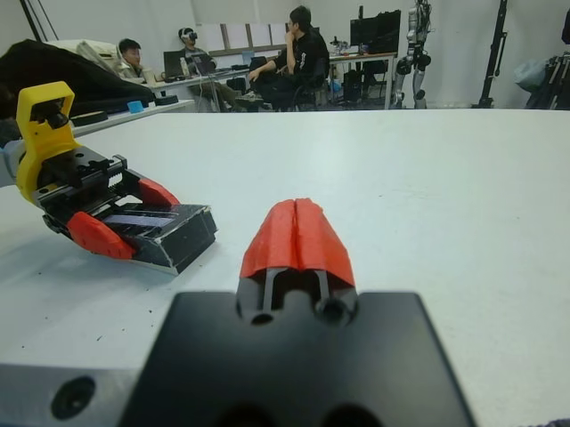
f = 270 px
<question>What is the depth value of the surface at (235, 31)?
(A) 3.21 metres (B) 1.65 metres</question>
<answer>(A)</answer>
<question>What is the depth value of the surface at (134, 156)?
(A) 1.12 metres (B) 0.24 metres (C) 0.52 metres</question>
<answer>(C)</answer>
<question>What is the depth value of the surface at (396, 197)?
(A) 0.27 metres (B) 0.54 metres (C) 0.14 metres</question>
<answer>(A)</answer>
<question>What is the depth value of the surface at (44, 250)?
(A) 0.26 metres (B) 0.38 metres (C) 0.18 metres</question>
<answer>(A)</answer>
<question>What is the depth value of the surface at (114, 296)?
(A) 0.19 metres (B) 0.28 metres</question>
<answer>(A)</answer>
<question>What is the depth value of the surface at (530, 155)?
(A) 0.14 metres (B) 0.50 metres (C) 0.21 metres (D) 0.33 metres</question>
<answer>(D)</answer>
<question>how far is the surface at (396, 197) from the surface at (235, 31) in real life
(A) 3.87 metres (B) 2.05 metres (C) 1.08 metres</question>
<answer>(A)</answer>
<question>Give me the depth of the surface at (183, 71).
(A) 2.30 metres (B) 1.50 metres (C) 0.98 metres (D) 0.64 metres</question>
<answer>(A)</answer>
